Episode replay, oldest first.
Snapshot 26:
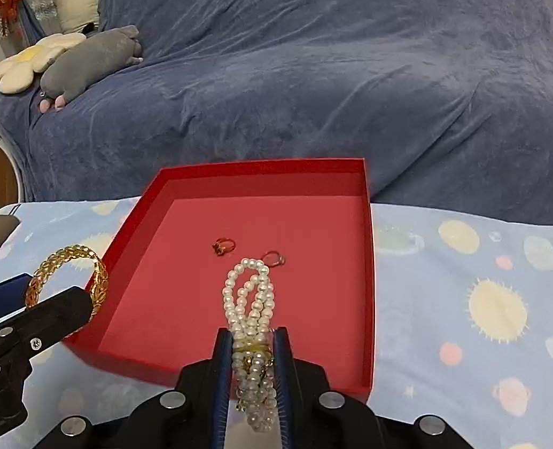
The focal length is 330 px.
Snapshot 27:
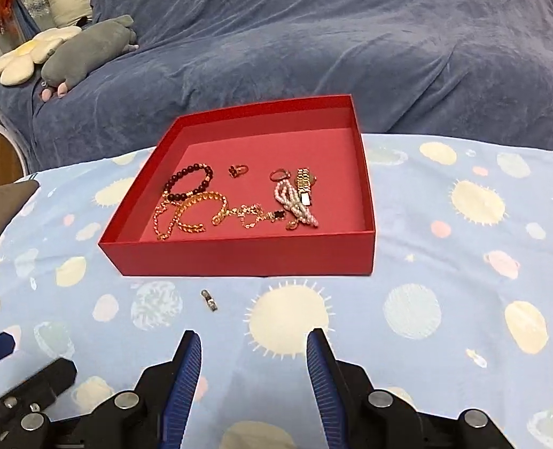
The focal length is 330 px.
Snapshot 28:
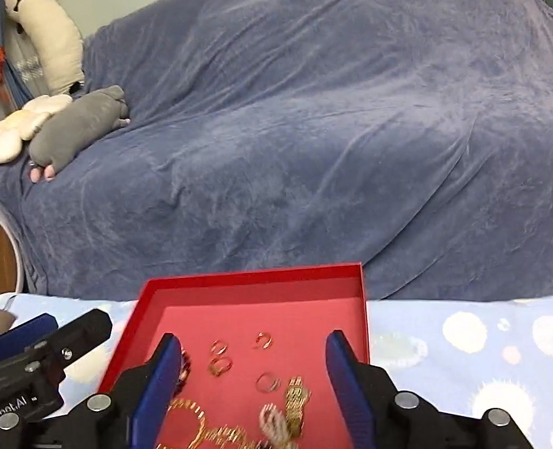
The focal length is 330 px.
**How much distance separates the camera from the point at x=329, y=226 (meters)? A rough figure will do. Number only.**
0.72

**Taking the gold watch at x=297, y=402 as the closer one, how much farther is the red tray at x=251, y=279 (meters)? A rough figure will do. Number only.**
0.09

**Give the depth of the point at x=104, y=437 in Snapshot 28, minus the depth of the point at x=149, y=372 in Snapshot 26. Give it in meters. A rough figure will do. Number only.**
-0.15

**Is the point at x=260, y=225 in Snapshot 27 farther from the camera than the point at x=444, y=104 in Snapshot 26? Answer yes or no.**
no

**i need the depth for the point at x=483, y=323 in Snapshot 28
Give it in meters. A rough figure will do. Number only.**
0.27

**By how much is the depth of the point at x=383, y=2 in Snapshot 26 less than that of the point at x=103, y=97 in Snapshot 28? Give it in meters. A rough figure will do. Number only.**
0.24

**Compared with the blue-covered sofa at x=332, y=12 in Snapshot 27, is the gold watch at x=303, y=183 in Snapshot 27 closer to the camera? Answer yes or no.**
yes

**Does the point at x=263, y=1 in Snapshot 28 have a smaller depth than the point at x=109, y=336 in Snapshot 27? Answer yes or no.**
no

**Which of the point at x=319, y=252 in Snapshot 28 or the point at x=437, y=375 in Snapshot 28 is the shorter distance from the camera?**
point at x=437, y=375 in Snapshot 28

